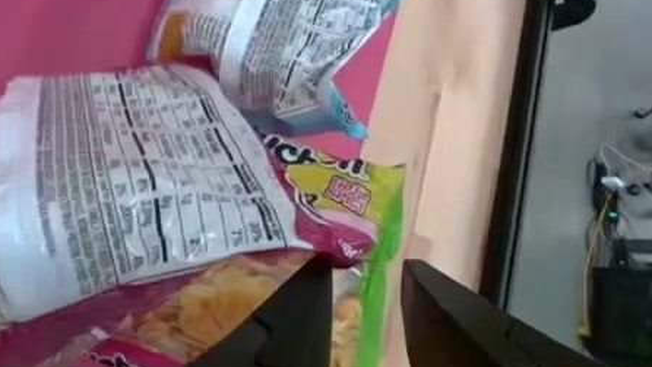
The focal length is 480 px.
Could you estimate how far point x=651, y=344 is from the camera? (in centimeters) 233.9cm
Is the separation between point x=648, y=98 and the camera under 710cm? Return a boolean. True
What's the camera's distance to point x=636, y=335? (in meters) 2.393m
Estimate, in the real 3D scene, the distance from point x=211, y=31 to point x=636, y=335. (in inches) 112.3in
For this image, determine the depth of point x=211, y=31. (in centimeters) 20.5cm
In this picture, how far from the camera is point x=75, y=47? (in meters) 0.212m
